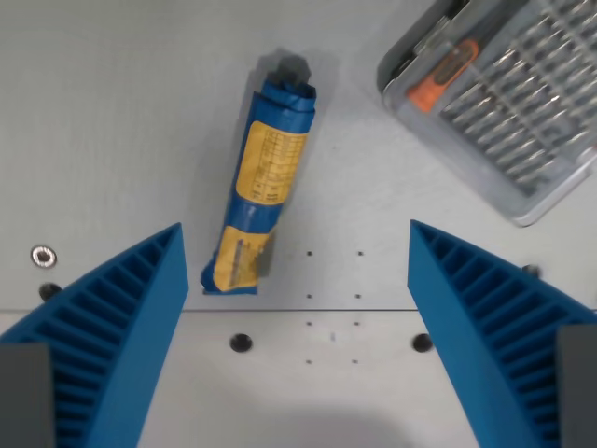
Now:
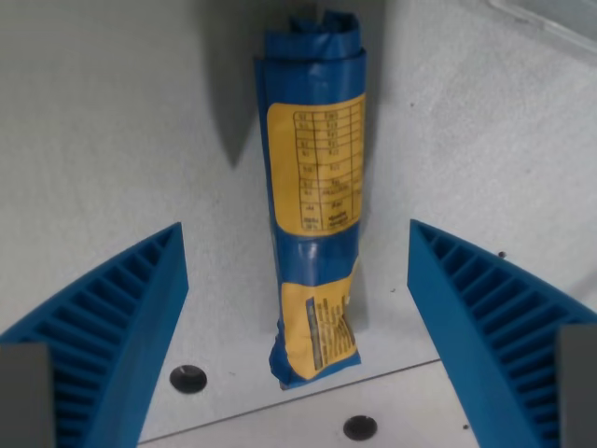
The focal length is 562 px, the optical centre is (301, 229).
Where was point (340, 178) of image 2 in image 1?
[280, 174]
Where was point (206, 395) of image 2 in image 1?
hidden
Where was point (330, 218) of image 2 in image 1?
[268, 195]
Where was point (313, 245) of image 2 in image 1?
[253, 207]
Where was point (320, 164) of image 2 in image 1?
[272, 163]
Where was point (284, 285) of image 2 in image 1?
[227, 227]
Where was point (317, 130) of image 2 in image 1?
[277, 144]
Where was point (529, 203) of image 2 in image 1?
[384, 227]
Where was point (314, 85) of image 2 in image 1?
[283, 119]
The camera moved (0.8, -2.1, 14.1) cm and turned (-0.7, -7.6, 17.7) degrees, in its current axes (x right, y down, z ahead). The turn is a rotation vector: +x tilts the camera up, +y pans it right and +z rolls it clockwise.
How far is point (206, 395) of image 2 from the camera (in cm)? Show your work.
In image 1: hidden, so can't triangulate
Depth by eye ≈ 28.7 cm
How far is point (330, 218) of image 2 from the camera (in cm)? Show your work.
In image 1: (268, 195)
Lens distortion: small
Without the rotation = (268, 195) rotated by (0.7, 7.6, -17.7) degrees = (332, 188)
Parallax in y = 188 - 218 = -30 px
Pixels from centre = 188 - 229 = -41 px
Depth = (focal length * move down - pixels from centre * move ahead) / parallax = (562 * (-2.1) - (-41) * 14.1) / (-30) = (-1180.2 - (-578.1)) / (-30) = -602.1 / (-30) = 20.1 cm
